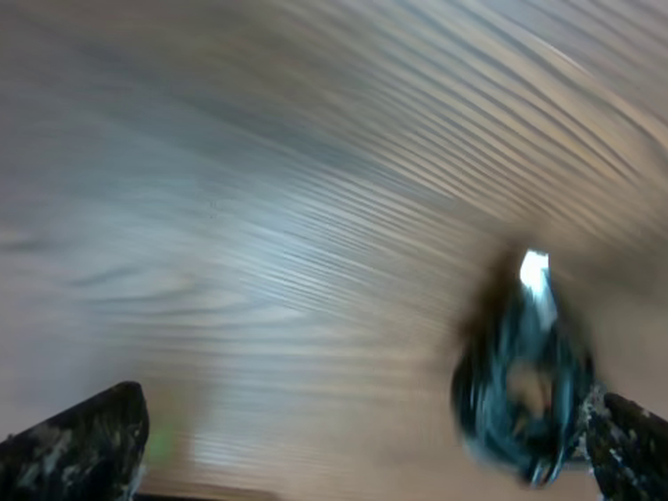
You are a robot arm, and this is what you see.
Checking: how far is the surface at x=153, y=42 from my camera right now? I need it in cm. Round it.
16 centimetres

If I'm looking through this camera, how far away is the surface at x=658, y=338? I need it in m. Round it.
0.29 metres

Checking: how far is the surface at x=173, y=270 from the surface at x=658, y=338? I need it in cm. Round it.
31 centimetres

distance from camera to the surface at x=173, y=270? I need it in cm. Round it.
22 centimetres

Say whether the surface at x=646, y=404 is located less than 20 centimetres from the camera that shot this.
no

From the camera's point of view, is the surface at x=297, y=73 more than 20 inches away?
no

